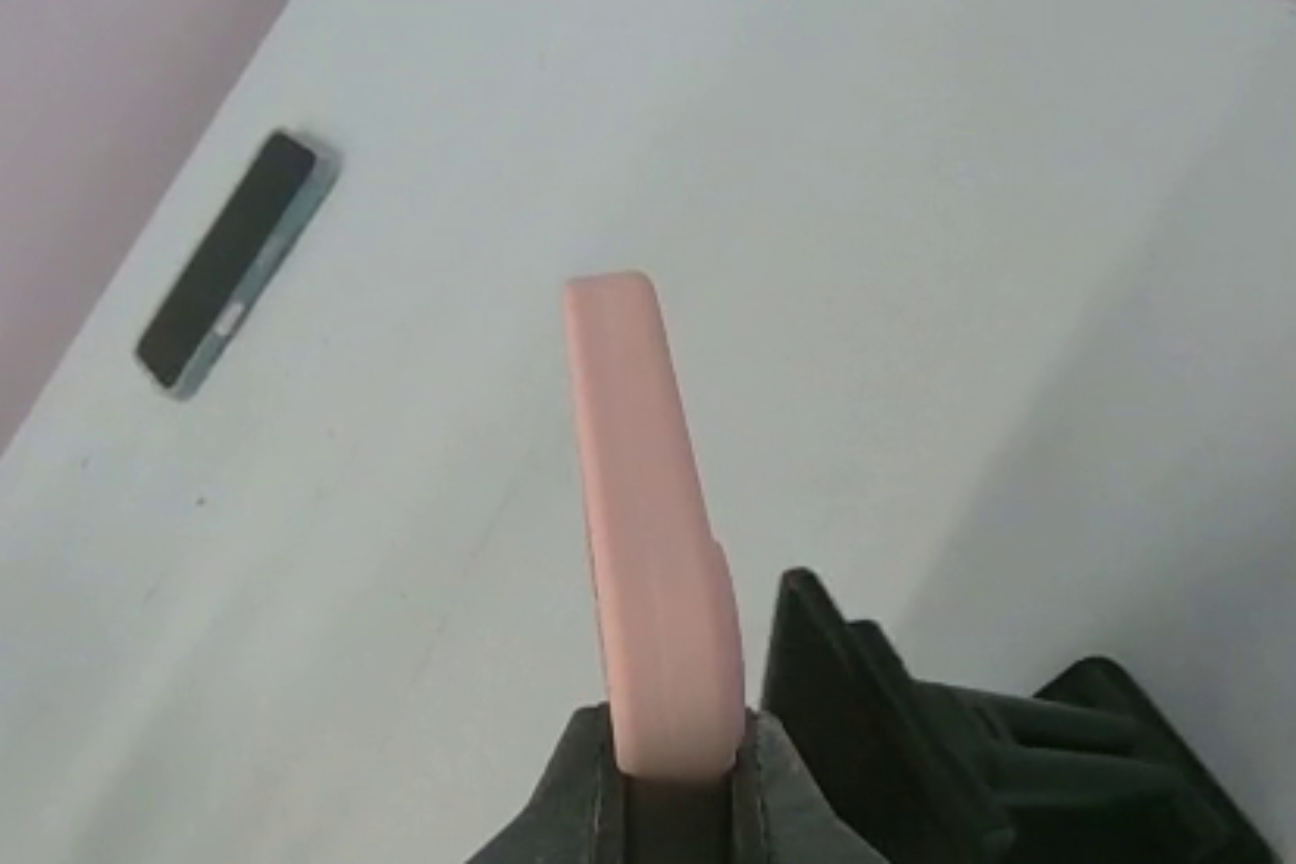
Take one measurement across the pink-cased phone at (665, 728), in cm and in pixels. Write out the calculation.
Actual size ≈ 1.2 cm
Edge pixels: (615, 734), (743, 721)
Size in pixels = sqrt((743 - 615)^2 + (734 - 721)^2) = 129 px
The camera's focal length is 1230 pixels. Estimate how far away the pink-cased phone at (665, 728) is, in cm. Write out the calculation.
Depth = focal length * actual size / size in pixels = 1230 * 1.2 / 129 = 11.4 cm
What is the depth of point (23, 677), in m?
0.64
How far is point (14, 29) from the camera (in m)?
0.70
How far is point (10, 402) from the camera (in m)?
0.78
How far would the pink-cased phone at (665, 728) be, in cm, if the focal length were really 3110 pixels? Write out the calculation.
Depth = focal length * actual size / size in pixels = 3110 * 1.2 / 129 = 28.9 cm
